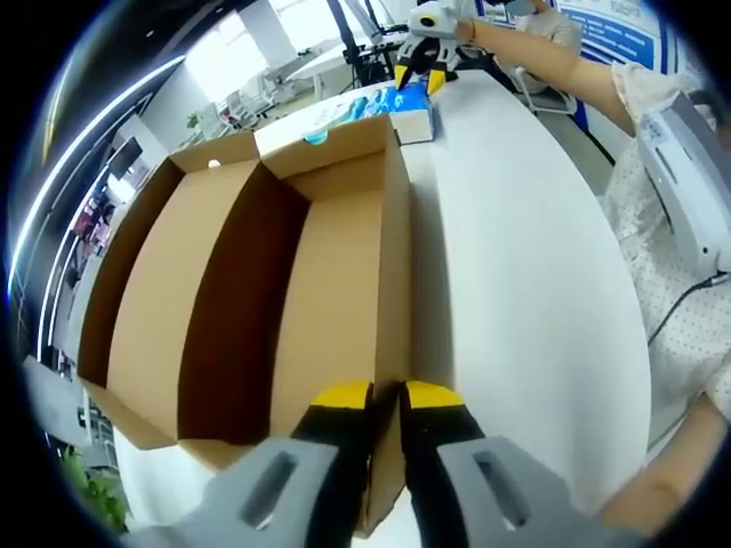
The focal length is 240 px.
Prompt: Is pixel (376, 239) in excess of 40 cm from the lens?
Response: No.

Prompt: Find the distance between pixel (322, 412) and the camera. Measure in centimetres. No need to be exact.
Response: It's 8 cm away.

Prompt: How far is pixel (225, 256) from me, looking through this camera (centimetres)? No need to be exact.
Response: Roughly 17 cm.

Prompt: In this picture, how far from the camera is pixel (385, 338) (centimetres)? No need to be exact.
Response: 11 cm from the camera.

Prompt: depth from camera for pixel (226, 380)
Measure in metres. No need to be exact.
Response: Maybe 0.16 m.

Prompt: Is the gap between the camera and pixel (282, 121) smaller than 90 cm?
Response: Yes.

